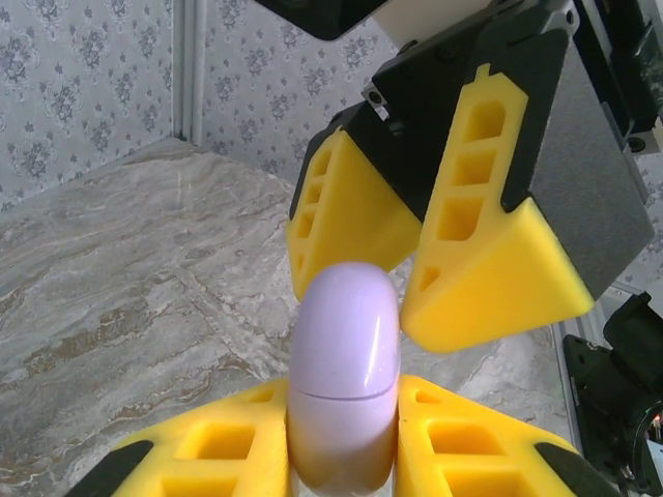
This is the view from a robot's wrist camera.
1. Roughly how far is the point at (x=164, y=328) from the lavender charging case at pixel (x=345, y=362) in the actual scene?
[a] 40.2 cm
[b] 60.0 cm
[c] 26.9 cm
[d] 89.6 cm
[a]
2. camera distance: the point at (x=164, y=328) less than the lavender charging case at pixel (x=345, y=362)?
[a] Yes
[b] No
[b]
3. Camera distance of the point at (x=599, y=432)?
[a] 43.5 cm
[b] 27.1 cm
[a]
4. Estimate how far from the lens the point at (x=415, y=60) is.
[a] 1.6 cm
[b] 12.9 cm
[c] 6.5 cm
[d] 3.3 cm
[b]
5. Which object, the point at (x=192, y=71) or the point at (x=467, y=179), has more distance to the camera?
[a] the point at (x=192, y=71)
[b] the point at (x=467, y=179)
[a]
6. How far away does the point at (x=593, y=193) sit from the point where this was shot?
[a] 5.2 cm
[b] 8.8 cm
[b]
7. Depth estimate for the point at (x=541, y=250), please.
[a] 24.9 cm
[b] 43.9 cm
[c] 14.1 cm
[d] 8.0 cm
[d]
